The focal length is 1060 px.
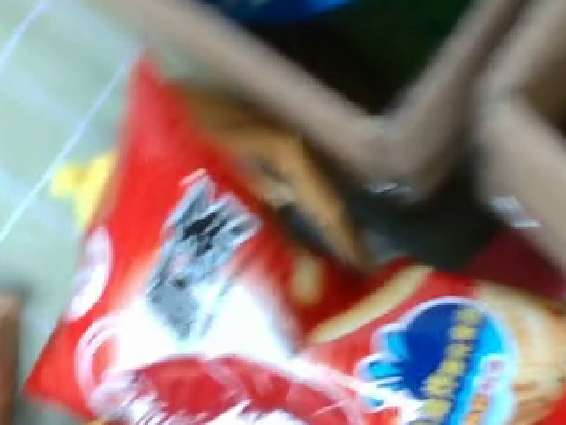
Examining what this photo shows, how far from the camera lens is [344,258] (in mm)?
380

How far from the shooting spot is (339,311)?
0.366 metres

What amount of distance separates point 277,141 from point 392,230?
0.227 ft

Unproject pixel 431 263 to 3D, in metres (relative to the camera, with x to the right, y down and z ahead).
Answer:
(0.058, 0.020, 0.410)

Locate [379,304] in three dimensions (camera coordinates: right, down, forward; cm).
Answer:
(3.3, 3.2, 36.4)

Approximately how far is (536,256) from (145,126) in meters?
0.152

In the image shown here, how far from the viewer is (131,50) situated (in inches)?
17.71

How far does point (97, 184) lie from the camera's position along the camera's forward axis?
431 millimetres

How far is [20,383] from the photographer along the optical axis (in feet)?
1.411

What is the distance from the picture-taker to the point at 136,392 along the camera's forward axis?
0.376m

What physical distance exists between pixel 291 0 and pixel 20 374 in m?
0.192

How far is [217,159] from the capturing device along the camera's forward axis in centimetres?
36.4

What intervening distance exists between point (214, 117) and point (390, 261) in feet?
0.267

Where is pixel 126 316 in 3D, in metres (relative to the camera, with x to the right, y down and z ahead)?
(-0.055, 0.036, 0.372)

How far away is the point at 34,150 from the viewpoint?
44.9 cm

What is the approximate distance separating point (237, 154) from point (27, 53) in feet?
0.435

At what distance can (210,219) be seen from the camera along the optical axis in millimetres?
364

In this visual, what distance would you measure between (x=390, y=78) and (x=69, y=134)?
0.479ft
